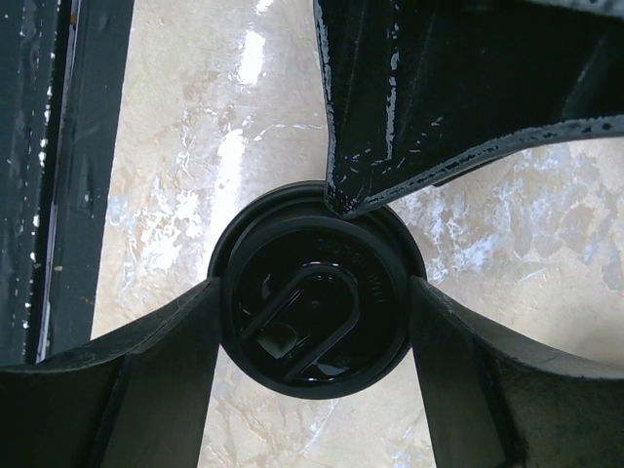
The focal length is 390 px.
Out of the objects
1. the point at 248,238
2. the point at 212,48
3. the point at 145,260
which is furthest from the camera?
the point at 145,260

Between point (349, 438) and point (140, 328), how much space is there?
219mm

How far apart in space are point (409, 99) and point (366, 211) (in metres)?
0.04

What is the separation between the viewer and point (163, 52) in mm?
231

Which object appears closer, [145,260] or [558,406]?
[558,406]

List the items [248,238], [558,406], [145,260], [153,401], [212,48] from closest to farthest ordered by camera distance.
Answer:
[558,406] < [153,401] < [248,238] < [212,48] < [145,260]

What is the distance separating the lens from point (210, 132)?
0.24 metres

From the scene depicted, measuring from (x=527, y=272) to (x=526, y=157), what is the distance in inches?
2.89

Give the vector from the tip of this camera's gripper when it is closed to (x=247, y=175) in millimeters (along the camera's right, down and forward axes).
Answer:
(-44, -59, 92)

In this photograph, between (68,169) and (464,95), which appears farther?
(68,169)

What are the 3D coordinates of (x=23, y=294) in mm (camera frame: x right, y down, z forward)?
(-197, 37, 252)

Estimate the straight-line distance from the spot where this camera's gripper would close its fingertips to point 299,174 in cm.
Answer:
10.9

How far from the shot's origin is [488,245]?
24.5cm

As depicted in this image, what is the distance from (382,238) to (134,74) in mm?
195

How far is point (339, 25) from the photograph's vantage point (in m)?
0.10

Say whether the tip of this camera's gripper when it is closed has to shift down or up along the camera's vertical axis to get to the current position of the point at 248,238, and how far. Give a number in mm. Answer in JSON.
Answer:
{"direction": "up", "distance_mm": 18}

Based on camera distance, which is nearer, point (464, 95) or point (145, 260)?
point (464, 95)

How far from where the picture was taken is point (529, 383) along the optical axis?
63 millimetres

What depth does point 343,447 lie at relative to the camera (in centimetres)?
26.8

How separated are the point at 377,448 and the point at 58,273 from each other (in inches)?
9.89

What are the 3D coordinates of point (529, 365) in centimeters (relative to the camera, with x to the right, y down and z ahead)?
(3.7, 2.2, 6.7)

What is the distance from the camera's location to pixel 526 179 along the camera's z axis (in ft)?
0.78

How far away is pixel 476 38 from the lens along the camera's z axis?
3.15 inches

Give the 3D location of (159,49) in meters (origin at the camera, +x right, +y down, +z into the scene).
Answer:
(-0.098, -0.116, 0.231)

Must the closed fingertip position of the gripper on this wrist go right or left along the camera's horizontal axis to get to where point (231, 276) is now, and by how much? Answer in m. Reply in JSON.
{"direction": "left", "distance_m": 0.030}

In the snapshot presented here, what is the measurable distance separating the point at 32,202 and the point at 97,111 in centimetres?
7.2

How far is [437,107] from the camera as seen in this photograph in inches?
3.66
